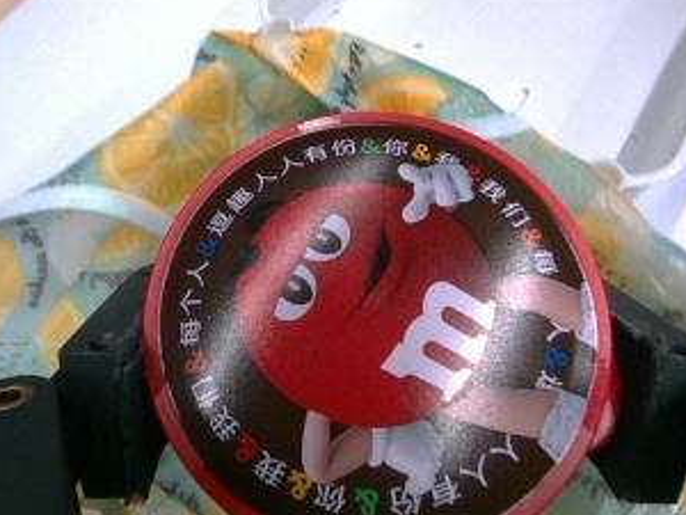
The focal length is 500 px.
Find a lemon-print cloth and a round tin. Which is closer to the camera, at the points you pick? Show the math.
Lemon-print cloth: at (17, 275), depth ≈ 16.5 cm
Round tin: at (378, 310), depth ≈ 7.1 cm
Comparison: 7.1 < 16.5
Answer: round tin
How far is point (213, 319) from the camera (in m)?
0.072
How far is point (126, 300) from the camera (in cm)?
8.0
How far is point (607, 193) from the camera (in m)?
0.142
